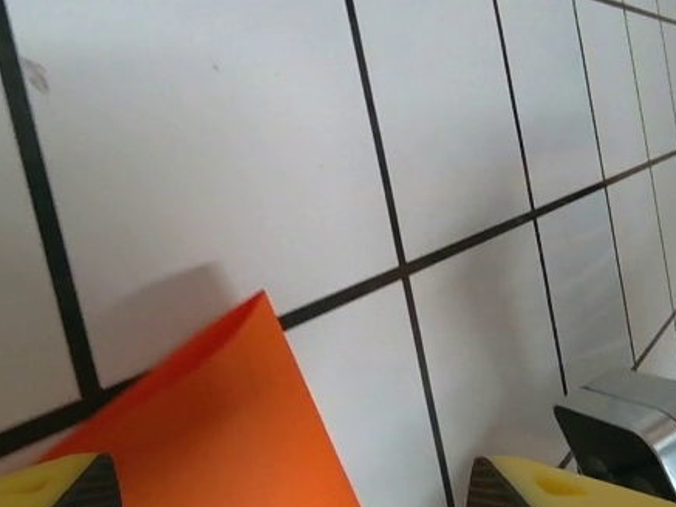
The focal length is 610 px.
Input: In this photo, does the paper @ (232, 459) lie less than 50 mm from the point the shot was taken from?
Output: no
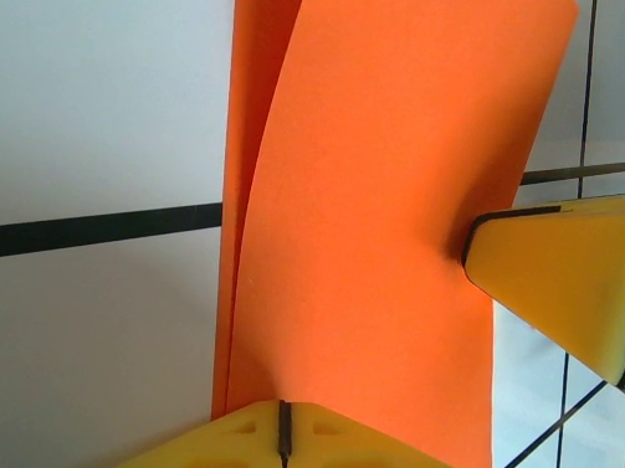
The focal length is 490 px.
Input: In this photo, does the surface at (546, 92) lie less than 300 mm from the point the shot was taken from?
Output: yes
